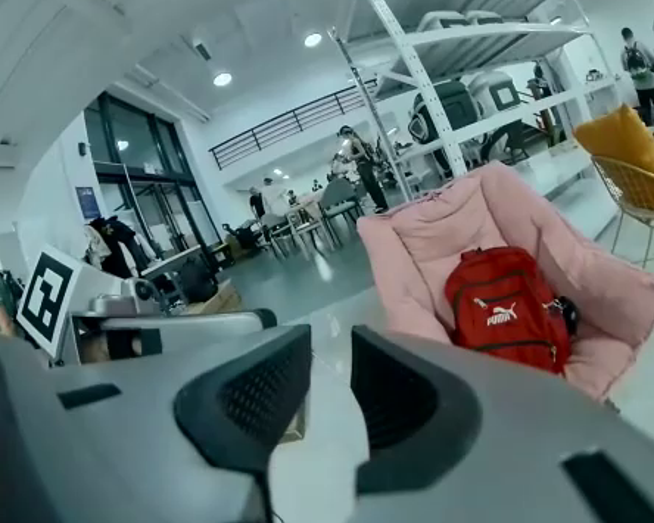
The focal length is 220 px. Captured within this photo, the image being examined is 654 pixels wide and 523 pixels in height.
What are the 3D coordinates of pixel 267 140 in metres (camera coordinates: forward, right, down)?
(5.503, -1.700, -3.331)

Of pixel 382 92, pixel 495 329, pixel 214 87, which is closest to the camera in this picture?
pixel 495 329

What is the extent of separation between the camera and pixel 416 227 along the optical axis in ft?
2.392

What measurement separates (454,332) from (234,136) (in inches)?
264.19

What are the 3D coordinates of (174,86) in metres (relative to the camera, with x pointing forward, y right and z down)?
(3.652, -3.719, -4.000)

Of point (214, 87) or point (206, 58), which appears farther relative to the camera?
point (214, 87)

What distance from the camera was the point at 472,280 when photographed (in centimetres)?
60.5

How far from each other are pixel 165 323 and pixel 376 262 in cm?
64.2

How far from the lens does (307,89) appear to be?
5.006 meters

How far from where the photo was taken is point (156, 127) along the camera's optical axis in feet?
12.828

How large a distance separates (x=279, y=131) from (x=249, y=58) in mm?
2109

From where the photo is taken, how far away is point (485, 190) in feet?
2.212

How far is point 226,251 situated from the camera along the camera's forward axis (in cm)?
519.1

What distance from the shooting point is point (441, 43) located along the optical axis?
2.011ft

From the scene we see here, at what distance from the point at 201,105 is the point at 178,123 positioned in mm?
891

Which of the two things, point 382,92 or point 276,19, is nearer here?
point 382,92

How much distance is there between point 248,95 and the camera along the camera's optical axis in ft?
16.622
